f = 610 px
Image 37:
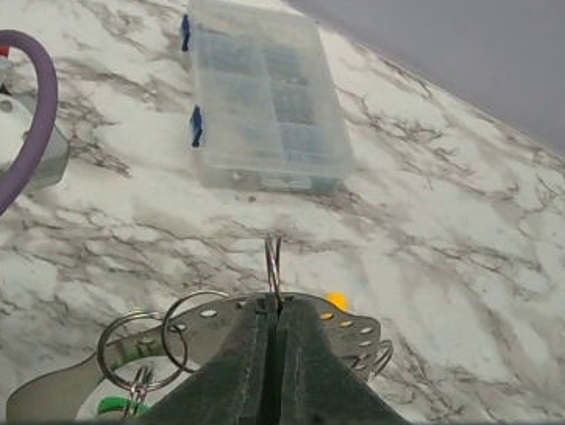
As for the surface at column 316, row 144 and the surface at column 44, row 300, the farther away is the surface at column 316, row 144.
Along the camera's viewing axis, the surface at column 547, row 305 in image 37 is 57 cm out.
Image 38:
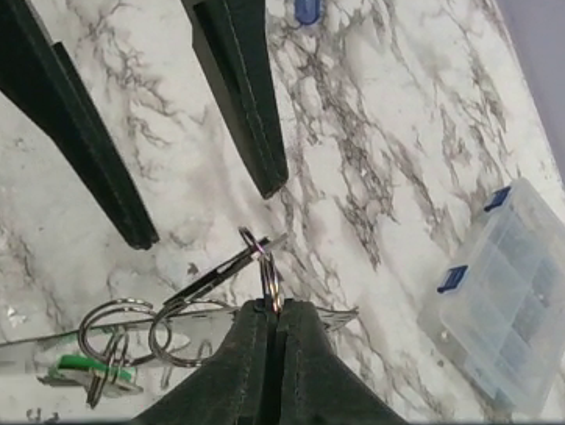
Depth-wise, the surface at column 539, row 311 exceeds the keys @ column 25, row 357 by 20 cm.
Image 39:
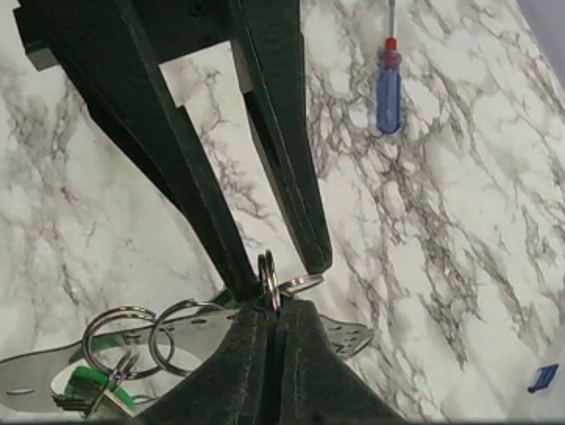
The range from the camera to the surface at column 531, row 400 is 50 cm.
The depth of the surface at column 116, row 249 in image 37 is 46 cm.
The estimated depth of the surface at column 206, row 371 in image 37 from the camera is 10 cm.
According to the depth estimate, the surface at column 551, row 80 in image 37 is 68 cm from the camera.
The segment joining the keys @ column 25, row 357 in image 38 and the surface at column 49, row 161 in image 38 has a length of 13 cm.
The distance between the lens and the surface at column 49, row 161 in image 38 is 42 cm.
